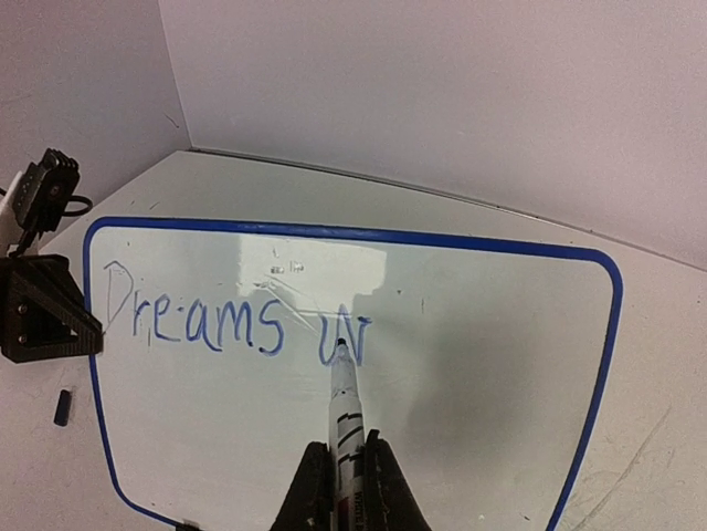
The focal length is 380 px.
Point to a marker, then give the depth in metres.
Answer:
(346,409), 0.102 metres

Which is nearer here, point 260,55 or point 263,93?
point 260,55

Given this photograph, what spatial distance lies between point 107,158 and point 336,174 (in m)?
0.470

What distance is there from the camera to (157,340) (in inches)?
7.48

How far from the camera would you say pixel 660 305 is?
14.06 inches

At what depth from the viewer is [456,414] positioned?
0.549 feet

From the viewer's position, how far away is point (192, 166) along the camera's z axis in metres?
0.716

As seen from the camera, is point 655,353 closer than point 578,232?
Yes

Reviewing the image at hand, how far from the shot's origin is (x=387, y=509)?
0.205ft

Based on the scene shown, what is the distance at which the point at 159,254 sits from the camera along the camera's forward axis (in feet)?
0.600

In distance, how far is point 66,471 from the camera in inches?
10.18

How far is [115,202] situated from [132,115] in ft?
0.635

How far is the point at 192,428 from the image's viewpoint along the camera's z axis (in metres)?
0.193

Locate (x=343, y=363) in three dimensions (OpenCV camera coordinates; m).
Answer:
(-0.001, 0.033, 0.127)

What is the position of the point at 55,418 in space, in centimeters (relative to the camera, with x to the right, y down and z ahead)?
(-30.0, 15.7, 29.5)

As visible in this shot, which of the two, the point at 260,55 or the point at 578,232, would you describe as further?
the point at 260,55

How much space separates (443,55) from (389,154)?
0.193 meters

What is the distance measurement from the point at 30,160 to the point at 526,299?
0.749m
